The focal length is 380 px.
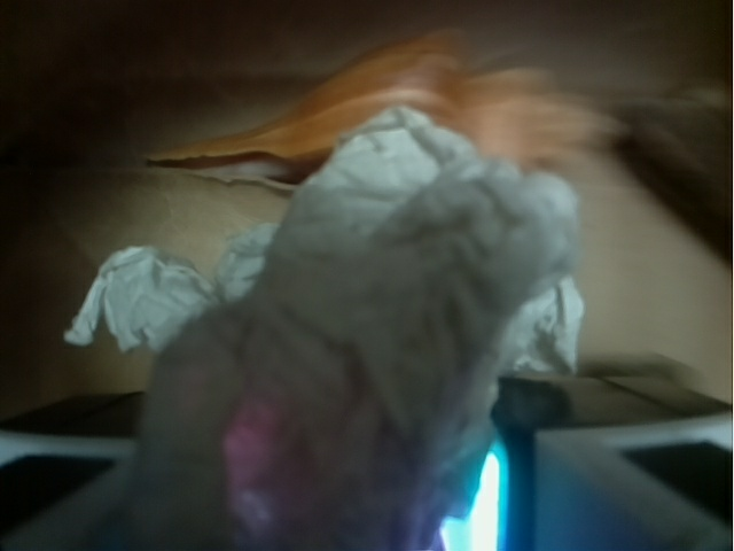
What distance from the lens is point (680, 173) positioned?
0.09 m

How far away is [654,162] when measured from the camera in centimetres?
9.0

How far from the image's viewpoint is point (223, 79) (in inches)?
3.69

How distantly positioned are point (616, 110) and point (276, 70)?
0.276ft

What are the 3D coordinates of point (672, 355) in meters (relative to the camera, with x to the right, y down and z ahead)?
(0.085, 0.019, 0.092)

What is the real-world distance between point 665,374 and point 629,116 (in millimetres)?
66

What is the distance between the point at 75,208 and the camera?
0.303ft

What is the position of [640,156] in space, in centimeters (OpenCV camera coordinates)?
(7.4, -3.2, 9.0)

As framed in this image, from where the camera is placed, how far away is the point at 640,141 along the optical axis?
89 millimetres

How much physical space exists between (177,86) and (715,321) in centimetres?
15.7

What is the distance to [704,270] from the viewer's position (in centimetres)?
9.4

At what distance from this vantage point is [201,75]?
0.308 ft

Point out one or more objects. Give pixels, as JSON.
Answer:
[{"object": "white paper", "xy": [379, 334]}]

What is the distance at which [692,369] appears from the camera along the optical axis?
0.09 meters
